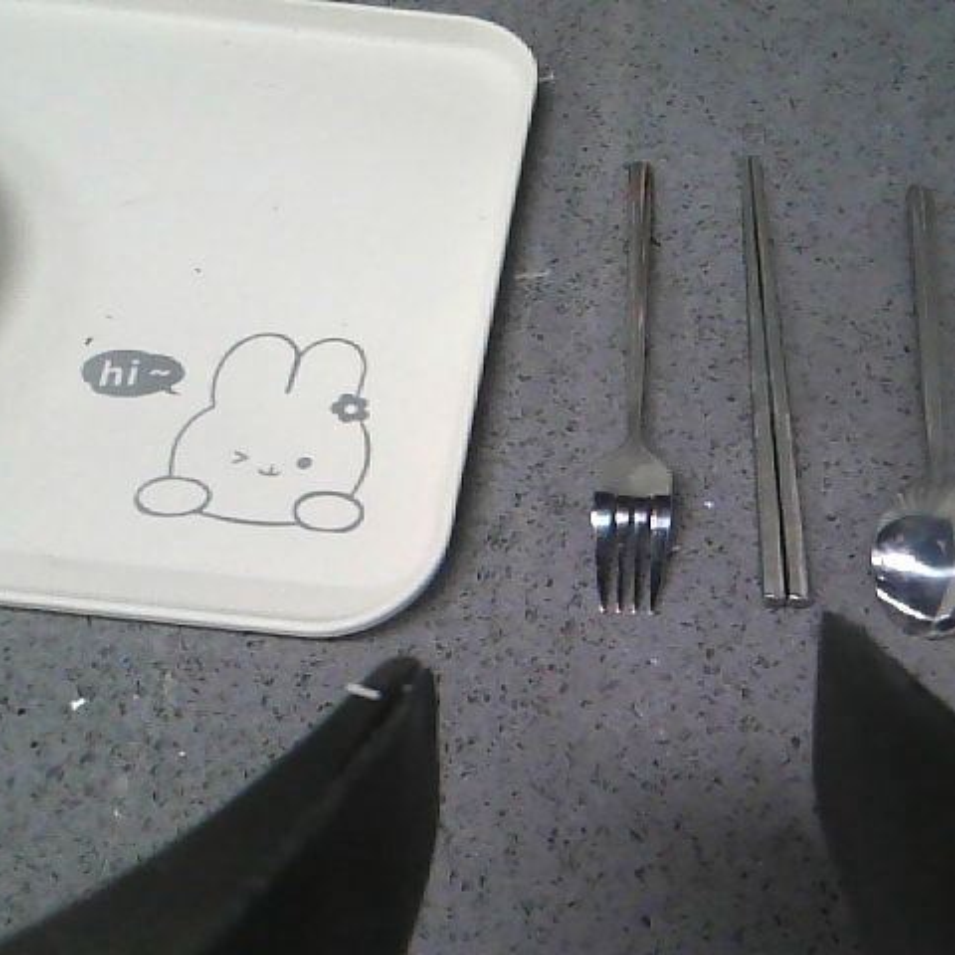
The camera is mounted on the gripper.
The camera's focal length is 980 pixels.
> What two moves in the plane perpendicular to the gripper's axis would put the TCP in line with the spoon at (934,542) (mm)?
Right 94 millimeters, down 60 millimeters
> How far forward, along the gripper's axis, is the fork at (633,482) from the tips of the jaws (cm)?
18.8 centimeters
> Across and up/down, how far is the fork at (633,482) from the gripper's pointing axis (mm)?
Right 2 millimeters, down 46 millimeters
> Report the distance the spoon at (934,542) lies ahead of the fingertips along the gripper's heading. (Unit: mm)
176 millimeters
